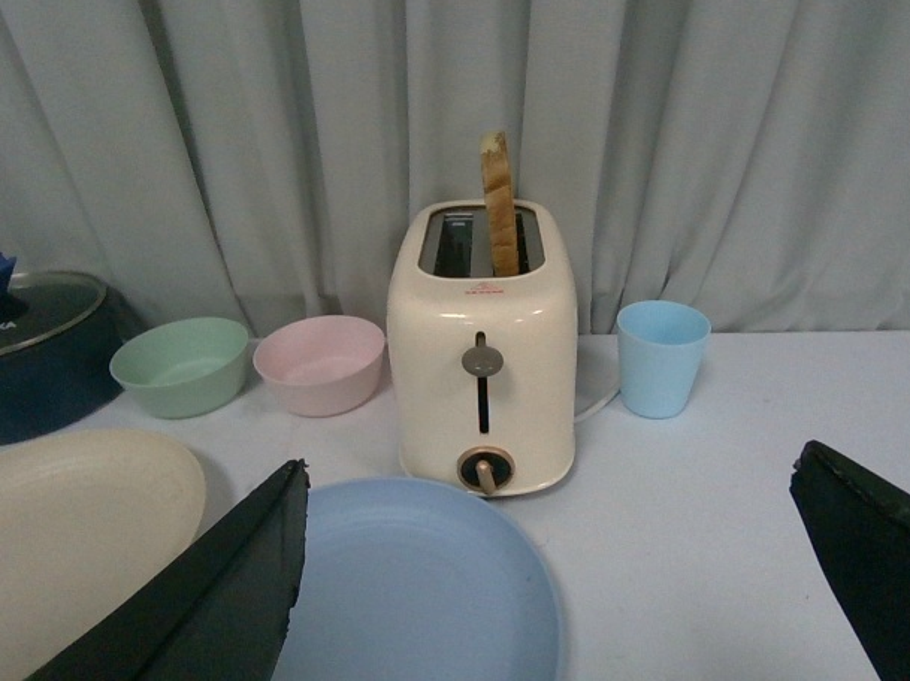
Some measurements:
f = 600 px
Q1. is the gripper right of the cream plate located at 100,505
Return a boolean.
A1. true

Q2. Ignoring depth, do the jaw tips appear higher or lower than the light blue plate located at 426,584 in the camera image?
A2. higher

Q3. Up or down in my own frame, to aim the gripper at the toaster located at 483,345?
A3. down

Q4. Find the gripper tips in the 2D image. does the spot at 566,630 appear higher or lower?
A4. lower

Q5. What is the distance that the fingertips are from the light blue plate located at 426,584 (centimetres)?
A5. 30.7cm

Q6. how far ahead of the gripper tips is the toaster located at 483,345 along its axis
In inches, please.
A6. 9.0in

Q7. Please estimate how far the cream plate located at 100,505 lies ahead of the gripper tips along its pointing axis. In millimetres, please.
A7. 232mm

